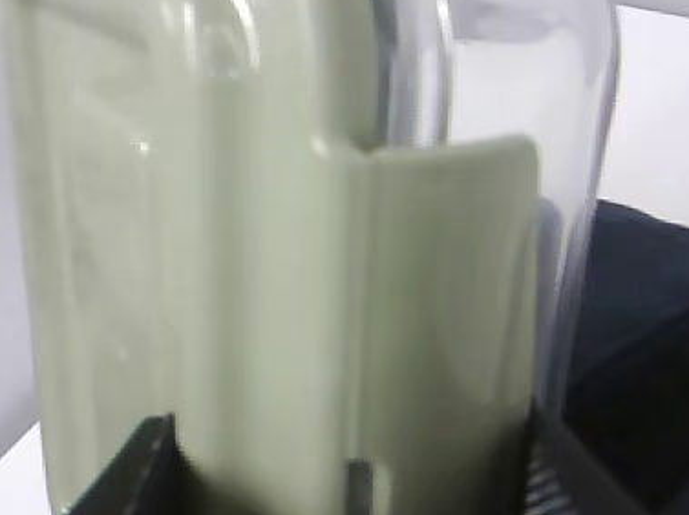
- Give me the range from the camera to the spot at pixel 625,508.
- 89 mm
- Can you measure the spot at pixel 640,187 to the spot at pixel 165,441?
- 436 mm
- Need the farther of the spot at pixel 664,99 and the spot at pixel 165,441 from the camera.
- the spot at pixel 664,99
